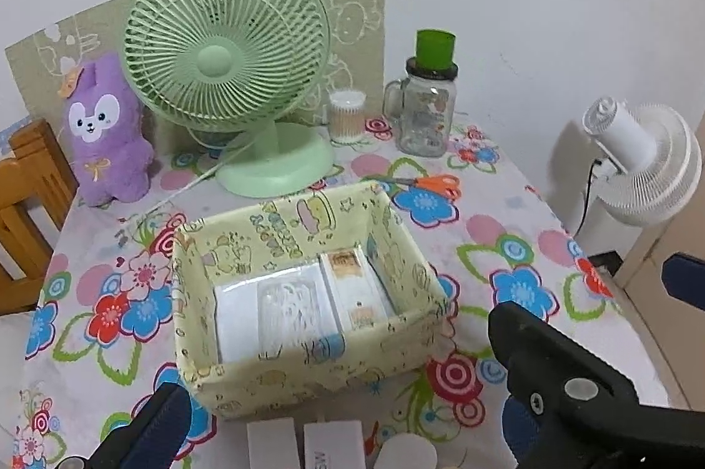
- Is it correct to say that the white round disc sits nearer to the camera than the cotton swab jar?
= yes
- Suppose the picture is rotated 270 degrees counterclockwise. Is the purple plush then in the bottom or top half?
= top
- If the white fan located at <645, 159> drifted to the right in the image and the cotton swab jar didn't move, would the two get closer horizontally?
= no
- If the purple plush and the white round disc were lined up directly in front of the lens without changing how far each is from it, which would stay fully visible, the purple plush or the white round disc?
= the white round disc
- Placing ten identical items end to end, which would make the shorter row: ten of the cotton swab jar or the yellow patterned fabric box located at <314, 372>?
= the cotton swab jar
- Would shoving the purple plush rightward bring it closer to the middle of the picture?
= yes
